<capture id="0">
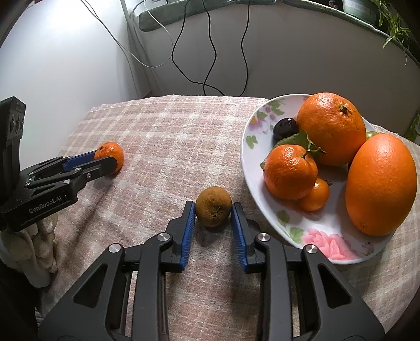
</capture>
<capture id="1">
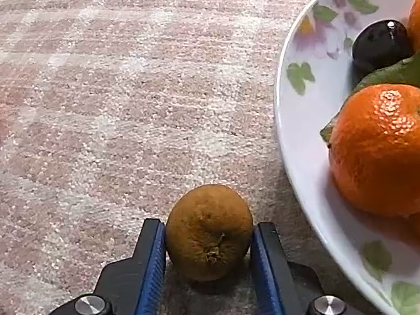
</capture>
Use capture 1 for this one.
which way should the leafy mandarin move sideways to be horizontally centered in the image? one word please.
Left.

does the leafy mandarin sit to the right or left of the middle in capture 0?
Right.

